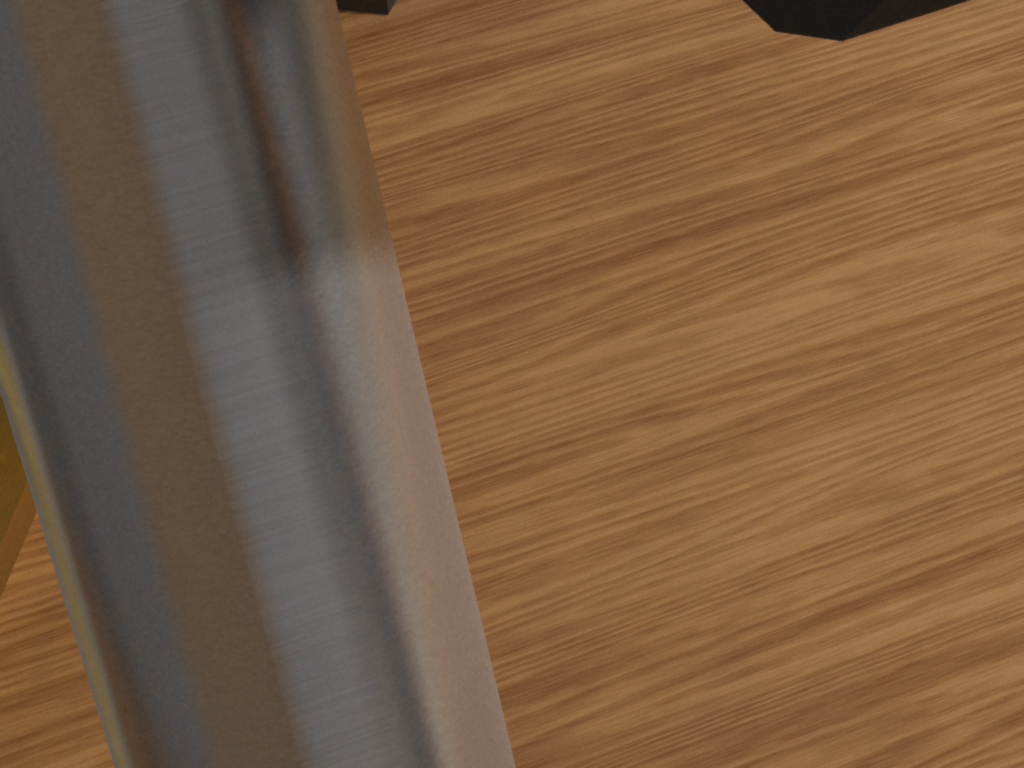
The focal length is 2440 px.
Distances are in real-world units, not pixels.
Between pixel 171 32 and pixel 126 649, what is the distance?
3.88 inches

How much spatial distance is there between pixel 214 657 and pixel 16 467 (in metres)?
0.40

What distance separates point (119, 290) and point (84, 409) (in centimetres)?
2.1

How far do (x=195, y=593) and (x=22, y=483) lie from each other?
1.285ft

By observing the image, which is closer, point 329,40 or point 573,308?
point 329,40

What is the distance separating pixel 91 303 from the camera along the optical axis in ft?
1.15

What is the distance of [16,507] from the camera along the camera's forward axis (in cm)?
73.6

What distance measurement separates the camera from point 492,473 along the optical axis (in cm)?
75.8

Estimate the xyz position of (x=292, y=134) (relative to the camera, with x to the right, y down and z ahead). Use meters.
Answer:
(-0.032, -0.036, 0.350)

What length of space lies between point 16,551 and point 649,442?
0.648 ft

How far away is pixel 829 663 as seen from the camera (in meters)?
0.69

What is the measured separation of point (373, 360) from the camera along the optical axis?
367mm

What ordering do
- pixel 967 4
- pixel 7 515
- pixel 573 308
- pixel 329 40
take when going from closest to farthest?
pixel 329 40 → pixel 7 515 → pixel 573 308 → pixel 967 4

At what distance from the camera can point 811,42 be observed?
93.1cm

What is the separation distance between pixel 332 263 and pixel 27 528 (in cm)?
41.2

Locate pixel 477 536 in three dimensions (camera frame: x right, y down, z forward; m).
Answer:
(-0.010, 0.046, 0.737)

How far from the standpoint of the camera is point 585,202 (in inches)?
33.91

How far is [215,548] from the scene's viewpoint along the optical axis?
14.27 inches

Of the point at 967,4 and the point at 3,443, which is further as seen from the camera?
the point at 967,4

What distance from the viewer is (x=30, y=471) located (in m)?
0.38

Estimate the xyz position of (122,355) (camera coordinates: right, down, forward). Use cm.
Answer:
(-5.6, -0.4, 35.2)

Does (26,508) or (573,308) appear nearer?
(26,508)

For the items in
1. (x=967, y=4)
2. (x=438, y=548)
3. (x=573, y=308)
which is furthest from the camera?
(x=967, y=4)
